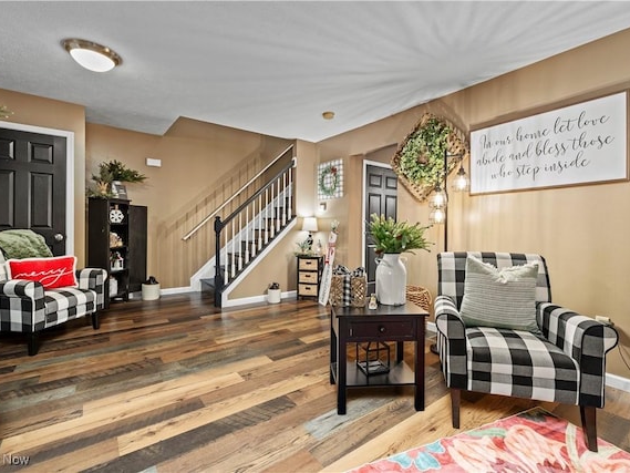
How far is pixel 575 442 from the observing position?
1665 millimetres

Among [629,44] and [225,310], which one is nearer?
[629,44]

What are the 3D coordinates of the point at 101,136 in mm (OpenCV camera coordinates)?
(-3015, -1410, 4728)

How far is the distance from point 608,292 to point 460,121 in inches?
77.0

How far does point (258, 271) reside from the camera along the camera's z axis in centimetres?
479

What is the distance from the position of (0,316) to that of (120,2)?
2657mm

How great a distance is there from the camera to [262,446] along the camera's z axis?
5.43ft

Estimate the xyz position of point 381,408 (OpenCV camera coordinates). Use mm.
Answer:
(408, 1047, 1999)

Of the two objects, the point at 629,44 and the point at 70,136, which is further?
the point at 70,136

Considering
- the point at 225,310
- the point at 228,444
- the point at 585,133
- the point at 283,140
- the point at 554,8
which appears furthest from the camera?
the point at 283,140

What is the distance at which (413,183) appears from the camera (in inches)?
145

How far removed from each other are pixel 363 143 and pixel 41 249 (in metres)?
3.92

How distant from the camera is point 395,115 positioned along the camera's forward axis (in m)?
4.00

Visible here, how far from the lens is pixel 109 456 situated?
1581 millimetres

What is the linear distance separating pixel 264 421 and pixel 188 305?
3.03 meters

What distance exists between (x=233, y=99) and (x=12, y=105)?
7.54 ft

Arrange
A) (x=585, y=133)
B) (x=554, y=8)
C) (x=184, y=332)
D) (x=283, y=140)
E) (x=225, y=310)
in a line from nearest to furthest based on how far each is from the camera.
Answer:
(x=554, y=8), (x=585, y=133), (x=184, y=332), (x=225, y=310), (x=283, y=140)

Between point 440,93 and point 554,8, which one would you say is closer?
point 554,8

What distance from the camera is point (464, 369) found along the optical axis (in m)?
1.80

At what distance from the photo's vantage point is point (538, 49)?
248 centimetres

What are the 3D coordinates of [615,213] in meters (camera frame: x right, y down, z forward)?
(2.13, -0.17, 2.29)

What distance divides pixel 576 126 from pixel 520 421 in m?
2.14

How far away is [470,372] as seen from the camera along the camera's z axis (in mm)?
1797
